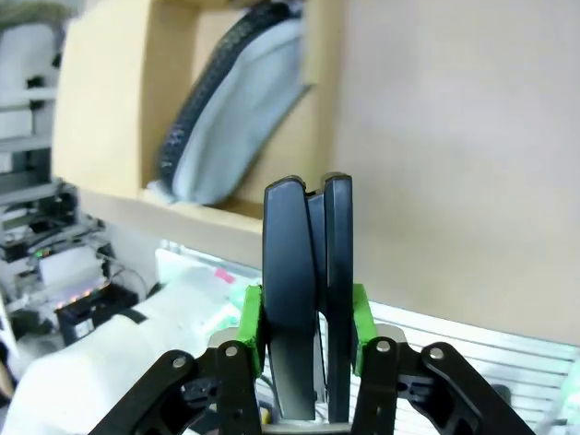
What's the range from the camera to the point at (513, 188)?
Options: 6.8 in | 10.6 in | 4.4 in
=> 10.6 in
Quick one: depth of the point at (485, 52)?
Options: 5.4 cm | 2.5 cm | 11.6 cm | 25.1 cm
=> 25.1 cm
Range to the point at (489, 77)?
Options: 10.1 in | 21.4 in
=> 10.1 in
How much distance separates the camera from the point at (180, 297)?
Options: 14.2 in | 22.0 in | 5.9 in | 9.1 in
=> 22.0 in
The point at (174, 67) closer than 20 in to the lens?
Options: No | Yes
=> Yes
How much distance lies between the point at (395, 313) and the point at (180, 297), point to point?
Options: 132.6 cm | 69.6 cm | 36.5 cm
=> 36.5 cm
